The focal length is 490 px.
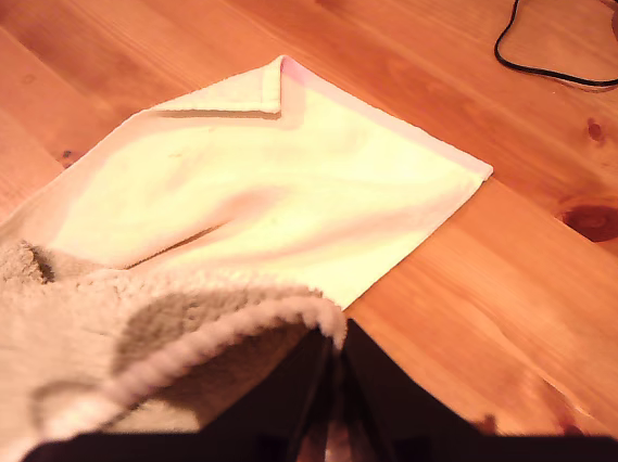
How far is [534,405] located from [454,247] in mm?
99

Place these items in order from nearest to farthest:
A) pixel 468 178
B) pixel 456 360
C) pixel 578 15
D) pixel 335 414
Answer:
pixel 335 414 → pixel 456 360 → pixel 468 178 → pixel 578 15

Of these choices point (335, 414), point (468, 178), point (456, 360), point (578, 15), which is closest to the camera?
point (335, 414)

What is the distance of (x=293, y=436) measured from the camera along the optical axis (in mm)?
77

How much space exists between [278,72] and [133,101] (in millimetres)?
112

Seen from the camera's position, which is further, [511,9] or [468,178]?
[511,9]

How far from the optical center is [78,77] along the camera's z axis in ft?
1.266

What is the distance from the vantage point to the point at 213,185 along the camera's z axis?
1.097 feet

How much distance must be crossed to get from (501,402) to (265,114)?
0.241m

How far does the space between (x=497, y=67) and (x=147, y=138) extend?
0.859 feet

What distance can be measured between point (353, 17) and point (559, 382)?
30.5 cm

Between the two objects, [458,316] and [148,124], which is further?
[148,124]

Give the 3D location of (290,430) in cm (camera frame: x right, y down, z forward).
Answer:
(-0.3, 3.1, 7.8)

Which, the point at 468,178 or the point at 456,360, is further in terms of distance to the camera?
the point at 468,178

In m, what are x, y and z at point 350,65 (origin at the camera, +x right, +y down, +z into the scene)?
(0.032, -0.127, 0.377)

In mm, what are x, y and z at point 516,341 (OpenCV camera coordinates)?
(119, 63, 280)

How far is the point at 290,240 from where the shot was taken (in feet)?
1.033

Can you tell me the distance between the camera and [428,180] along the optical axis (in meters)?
0.325

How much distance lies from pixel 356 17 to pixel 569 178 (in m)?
0.207

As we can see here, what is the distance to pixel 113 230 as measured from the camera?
32.5 cm

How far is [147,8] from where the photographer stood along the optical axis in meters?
0.416

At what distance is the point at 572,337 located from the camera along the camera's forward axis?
0.915ft

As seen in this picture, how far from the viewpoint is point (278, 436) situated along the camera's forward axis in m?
0.071
